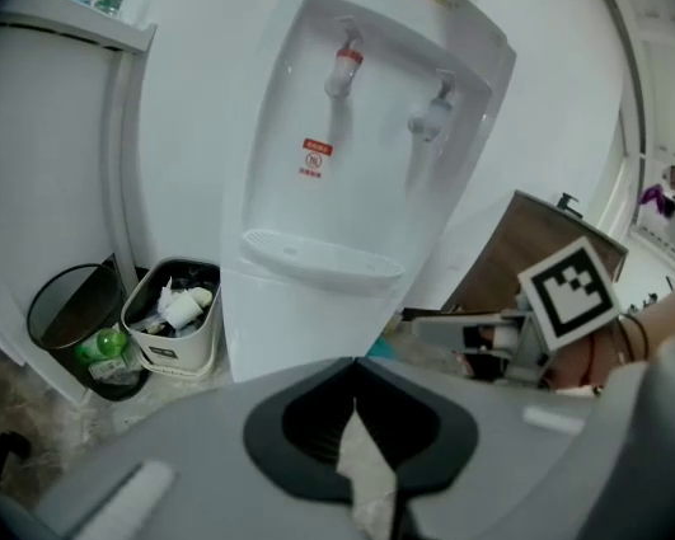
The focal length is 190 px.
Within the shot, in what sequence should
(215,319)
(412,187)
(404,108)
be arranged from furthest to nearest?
(215,319) → (412,187) → (404,108)

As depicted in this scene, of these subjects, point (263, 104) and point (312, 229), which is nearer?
point (263, 104)

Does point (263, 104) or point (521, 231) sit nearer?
point (263, 104)

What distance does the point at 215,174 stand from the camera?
14.83 inches

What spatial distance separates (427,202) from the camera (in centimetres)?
24.1

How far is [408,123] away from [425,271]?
56.9 centimetres

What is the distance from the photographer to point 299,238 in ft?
0.837

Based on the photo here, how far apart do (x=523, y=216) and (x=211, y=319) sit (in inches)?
39.25

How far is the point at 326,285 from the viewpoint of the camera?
0.260 m

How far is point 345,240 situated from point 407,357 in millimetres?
624

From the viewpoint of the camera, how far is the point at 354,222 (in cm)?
25.7

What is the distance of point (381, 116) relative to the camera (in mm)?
183

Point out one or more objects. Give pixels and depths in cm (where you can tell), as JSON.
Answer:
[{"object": "black bin", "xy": [71, 320]}, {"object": "white bin", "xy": [172, 320], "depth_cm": 33.4}]

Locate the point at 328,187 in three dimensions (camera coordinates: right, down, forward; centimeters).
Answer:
(-1.2, -10.3, 22.6)

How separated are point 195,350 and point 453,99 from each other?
1.941 feet

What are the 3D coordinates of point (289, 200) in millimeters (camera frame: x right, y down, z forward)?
(-61, -87, 227)

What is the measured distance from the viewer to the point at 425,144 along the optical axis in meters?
0.204

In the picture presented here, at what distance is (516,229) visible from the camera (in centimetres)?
53.7
